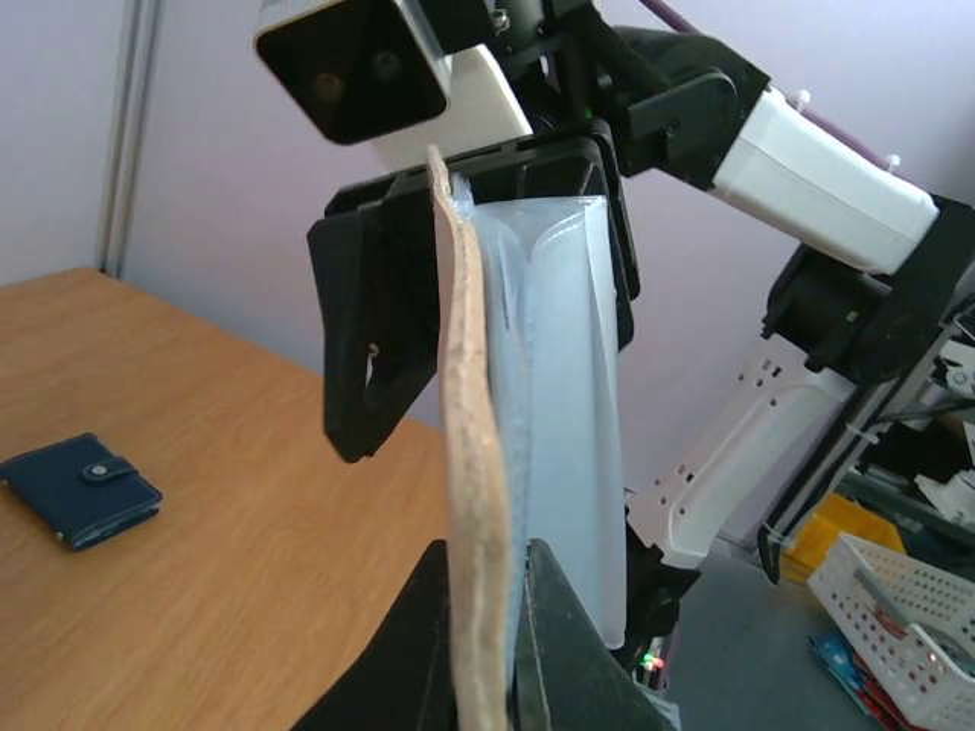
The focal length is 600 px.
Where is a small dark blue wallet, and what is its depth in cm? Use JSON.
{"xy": [79, 488], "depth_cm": 48.2}
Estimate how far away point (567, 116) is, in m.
0.254
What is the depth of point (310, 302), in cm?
82.4
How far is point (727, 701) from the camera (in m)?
0.571
